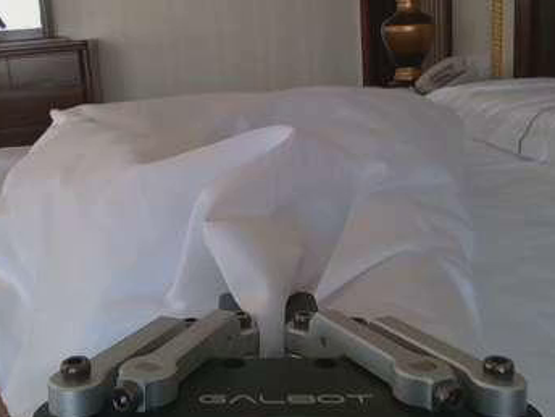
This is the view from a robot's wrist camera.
what depth is pixel [192, 23] at
[m] Digits only.
Answer: 3.59
What's the distance to pixel [415, 75] from the camera position (m)? Digits only.
Answer: 2.54
Pixel [489, 223] is how far from the camera (m)? Digits only.
Answer: 1.02
So how far away from us is pixel [517, 2] in this picture (m)? Digits only.
Answer: 2.05
